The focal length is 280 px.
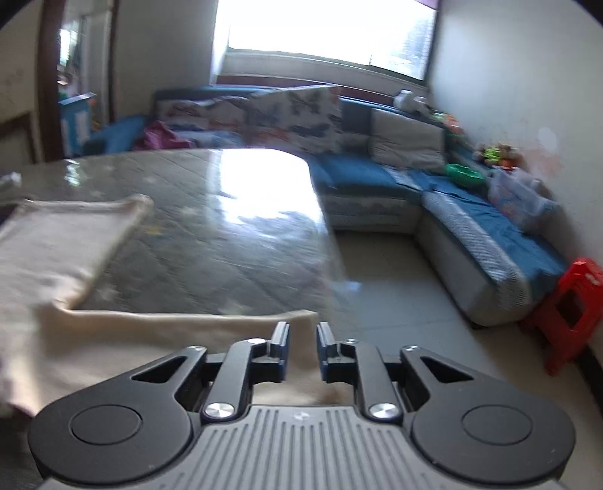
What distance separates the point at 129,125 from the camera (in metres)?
1.290

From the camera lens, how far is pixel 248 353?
92 mm

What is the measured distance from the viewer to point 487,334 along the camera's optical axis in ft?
3.745

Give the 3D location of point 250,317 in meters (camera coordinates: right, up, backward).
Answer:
(-0.042, -0.046, -0.223)

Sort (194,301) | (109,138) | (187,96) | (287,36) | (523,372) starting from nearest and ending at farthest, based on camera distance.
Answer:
(194,301) < (523,372) < (109,138) < (187,96) < (287,36)

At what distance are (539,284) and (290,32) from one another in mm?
2802

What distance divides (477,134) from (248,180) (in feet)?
7.603

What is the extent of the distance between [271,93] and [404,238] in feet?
4.213

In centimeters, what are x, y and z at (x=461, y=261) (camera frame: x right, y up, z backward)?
(78.0, -0.1, -121.8)

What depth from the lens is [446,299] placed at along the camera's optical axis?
1.311 m

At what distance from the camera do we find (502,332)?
115.4 cm

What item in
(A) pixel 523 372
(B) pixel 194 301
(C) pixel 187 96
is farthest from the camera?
(C) pixel 187 96

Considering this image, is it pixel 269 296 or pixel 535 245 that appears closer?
pixel 269 296

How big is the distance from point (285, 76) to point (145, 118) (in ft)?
4.528

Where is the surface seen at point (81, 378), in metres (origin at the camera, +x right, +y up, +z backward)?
(-0.162, -0.086, -0.144)

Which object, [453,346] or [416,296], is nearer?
[453,346]

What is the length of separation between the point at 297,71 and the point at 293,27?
515 mm

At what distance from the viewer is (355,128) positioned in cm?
186.5

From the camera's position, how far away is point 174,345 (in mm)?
191

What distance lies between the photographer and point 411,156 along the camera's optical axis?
70.43 inches

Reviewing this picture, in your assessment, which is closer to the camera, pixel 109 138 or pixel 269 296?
pixel 269 296

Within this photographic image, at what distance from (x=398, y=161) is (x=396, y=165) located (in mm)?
32

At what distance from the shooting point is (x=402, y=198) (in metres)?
1.488
